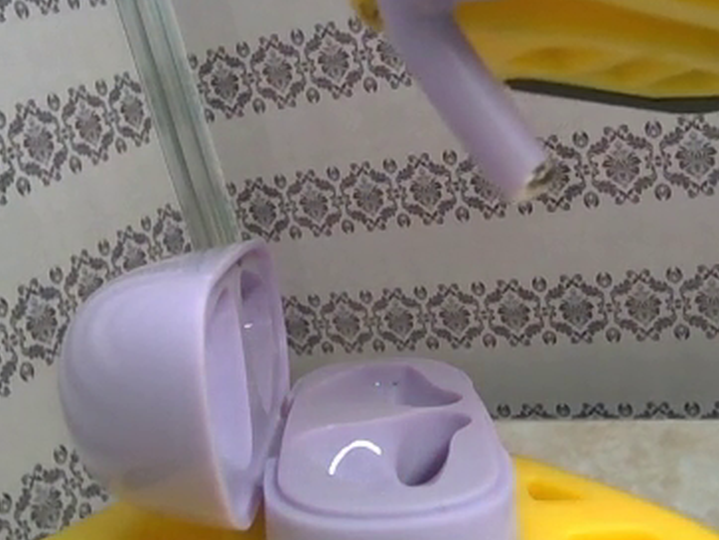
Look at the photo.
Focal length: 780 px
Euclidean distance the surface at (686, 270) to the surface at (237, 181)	439 millimetres.
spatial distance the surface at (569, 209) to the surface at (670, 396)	199 millimetres.
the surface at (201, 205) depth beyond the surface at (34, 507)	178 millimetres.
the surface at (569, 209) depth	680 millimetres.
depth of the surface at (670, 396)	714 millimetres.
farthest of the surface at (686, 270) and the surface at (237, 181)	The surface at (237, 181).
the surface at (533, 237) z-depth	703 millimetres.
